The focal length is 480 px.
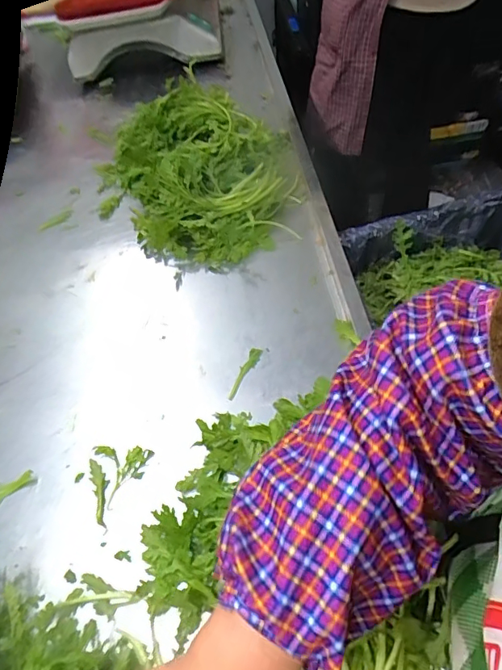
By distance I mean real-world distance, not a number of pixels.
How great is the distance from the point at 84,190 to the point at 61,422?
0.403m

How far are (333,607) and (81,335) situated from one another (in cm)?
46.2

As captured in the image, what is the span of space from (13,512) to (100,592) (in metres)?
0.131

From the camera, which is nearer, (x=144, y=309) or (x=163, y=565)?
(x=163, y=565)

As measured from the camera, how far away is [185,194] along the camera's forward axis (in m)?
0.642

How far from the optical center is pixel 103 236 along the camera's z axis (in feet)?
2.306

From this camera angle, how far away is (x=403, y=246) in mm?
829

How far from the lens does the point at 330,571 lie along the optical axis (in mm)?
252

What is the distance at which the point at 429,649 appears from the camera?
33.4 centimetres

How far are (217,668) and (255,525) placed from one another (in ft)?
0.259

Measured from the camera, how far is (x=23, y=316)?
63.5 centimetres

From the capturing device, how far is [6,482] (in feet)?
1.668

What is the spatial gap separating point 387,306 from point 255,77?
50.7cm

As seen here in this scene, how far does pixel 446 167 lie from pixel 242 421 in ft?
5.859

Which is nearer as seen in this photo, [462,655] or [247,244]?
[462,655]

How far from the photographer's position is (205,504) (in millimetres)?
440

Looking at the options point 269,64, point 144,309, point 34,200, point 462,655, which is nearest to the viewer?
point 462,655

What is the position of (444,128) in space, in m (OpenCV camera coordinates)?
(0.681, -0.726, 1.695)

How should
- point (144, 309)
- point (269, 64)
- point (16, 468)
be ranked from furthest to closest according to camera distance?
point (269, 64)
point (144, 309)
point (16, 468)

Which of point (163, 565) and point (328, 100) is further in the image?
point (328, 100)

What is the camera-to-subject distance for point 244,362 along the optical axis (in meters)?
0.557

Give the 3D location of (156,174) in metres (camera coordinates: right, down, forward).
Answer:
(-0.130, -0.221, 0.665)

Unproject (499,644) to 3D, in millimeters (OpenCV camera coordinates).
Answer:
(118, 147, 228)
